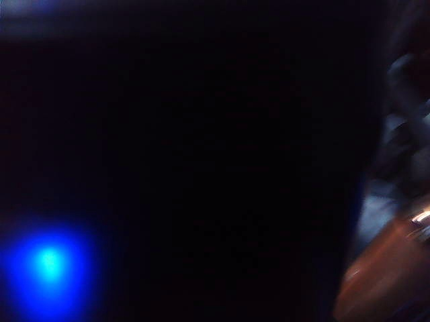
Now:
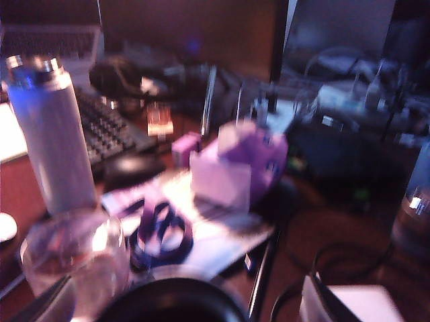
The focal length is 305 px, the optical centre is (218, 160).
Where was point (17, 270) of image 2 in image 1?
out of view
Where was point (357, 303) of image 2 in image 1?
out of view
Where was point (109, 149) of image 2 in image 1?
out of view
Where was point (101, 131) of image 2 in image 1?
out of view
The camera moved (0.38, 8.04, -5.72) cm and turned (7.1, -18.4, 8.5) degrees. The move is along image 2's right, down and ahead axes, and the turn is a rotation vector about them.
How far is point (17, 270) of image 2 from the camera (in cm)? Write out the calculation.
Match in image 1: out of view, so can't triangulate
Estimated depth ≈ 33.7 cm
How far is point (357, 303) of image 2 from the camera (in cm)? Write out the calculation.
Match in image 1: out of view, so can't triangulate
Estimated depth ≈ 27.5 cm
